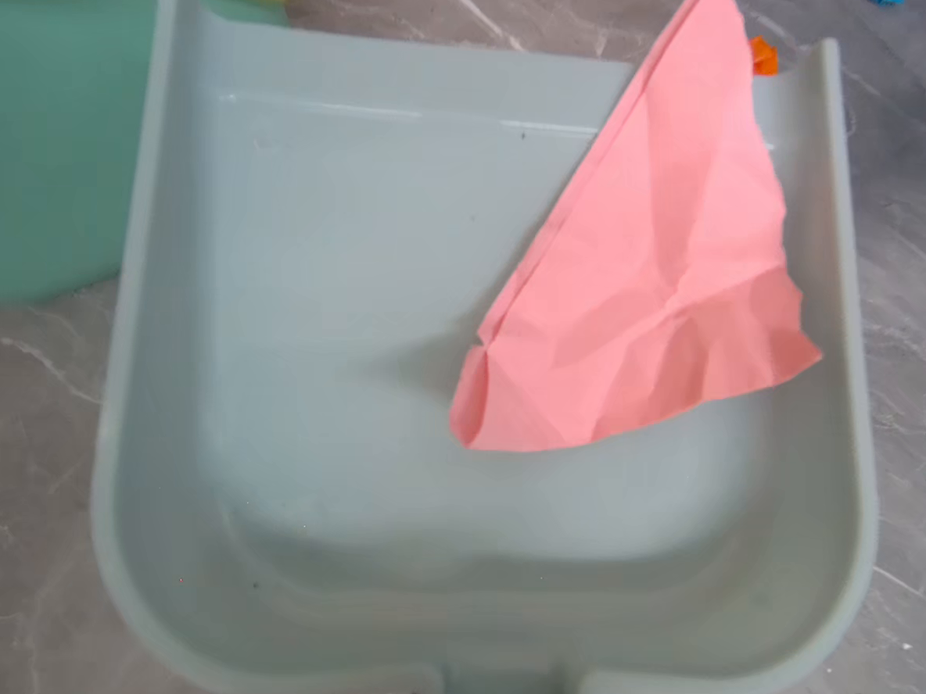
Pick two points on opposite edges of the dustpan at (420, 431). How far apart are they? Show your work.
True span: about 12.2 cm
Endpoints: (105, 396), (872, 483)
Span in pixels = sqrt((872 - 105)^2 + (483 - 396)^2) = 772 px
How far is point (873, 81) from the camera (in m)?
0.306
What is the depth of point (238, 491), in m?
0.101
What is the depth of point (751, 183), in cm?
11.0
